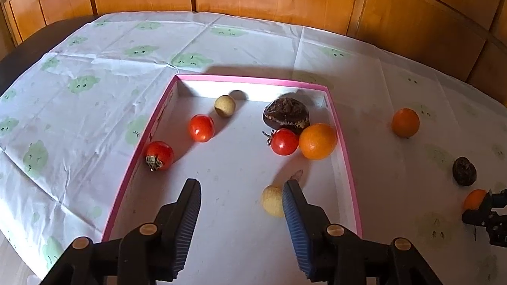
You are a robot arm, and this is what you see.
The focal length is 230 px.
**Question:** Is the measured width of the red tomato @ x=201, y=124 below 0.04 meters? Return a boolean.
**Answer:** true

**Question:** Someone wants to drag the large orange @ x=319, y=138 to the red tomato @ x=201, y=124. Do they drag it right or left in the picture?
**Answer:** left

